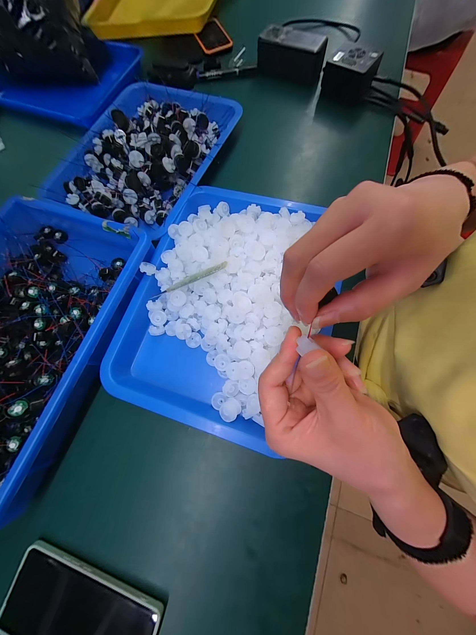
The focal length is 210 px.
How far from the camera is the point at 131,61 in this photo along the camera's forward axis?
1.530 feet

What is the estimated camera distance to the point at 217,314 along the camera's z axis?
26.8cm

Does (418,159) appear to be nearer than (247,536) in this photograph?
No

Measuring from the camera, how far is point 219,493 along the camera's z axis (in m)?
0.24

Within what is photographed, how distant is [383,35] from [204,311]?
1.09m

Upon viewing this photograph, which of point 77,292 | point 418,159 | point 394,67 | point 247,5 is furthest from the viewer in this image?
point 418,159

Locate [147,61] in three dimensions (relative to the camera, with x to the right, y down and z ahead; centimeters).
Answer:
(-19.8, -55.7, 45.5)

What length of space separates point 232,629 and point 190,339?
28.9cm

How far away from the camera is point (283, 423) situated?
0.13 meters

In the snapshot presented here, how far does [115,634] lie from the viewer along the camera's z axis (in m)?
0.21

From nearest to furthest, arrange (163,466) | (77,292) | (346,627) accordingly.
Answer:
(163,466) → (77,292) → (346,627)

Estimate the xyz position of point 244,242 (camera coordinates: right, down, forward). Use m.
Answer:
(0.008, -0.100, 0.280)

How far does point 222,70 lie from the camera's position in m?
0.44

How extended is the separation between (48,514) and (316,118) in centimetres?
73.4

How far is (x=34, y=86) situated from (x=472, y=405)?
2.981 ft

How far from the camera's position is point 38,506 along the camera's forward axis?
24.8cm

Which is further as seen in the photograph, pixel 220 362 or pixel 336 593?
pixel 336 593

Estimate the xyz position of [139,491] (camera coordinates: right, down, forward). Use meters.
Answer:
(-0.116, 0.204, 0.245)

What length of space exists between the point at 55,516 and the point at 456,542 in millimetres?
387

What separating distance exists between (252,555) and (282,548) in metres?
0.03

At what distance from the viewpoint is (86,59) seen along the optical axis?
445mm

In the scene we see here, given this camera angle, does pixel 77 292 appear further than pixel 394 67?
No

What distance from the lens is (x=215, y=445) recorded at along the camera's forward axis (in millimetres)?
253
